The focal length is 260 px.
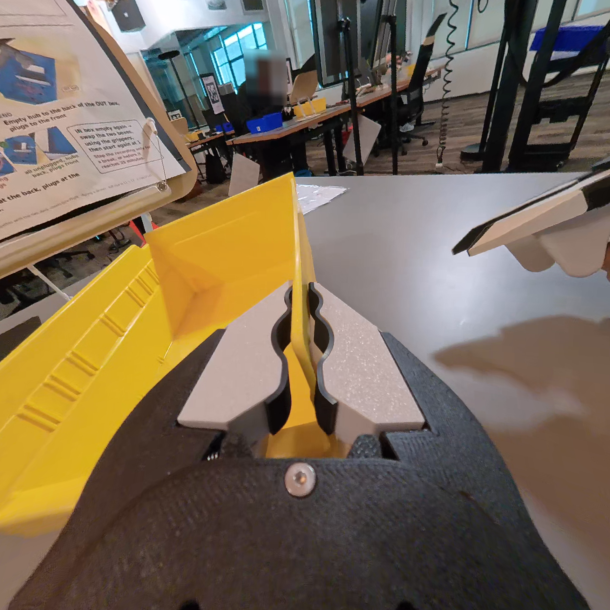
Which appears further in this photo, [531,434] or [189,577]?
[531,434]

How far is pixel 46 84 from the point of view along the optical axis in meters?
0.28

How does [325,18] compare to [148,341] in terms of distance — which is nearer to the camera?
[148,341]

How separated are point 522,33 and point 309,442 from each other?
70.01 inches

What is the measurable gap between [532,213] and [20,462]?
14.20 inches

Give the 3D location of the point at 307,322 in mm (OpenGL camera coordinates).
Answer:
(1, -9, -132)

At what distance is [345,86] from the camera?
3387 millimetres

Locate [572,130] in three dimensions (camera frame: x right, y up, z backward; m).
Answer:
(2.748, 1.795, -2.631)

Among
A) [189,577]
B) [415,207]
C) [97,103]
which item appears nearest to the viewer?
[189,577]

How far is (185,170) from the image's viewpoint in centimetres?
36.0

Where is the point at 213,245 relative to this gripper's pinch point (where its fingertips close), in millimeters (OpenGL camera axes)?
(-122, 64, -187)

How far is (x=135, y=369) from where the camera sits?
24.8 cm

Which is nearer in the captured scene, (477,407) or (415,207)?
(477,407)

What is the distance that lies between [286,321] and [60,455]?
200 millimetres

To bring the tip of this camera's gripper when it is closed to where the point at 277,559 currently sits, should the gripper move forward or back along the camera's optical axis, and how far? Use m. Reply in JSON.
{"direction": "back", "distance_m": 0.112}

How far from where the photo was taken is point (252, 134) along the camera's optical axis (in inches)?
93.24

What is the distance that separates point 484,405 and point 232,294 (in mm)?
291

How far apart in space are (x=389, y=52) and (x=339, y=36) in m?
3.06

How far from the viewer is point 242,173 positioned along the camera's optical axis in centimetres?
255.4

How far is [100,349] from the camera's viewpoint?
22.5 cm

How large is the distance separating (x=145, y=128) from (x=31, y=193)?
0.512ft

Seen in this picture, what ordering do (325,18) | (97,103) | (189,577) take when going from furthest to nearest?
(325,18), (97,103), (189,577)

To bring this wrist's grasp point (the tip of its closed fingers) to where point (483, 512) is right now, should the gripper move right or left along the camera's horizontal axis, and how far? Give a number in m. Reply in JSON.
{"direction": "right", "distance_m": 0.034}

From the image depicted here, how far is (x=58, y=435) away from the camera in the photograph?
0.18 m

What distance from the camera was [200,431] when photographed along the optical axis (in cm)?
6.2

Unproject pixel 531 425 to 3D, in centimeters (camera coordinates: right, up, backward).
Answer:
(14.7, -7.8, -16.7)

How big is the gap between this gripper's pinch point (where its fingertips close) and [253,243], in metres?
0.21
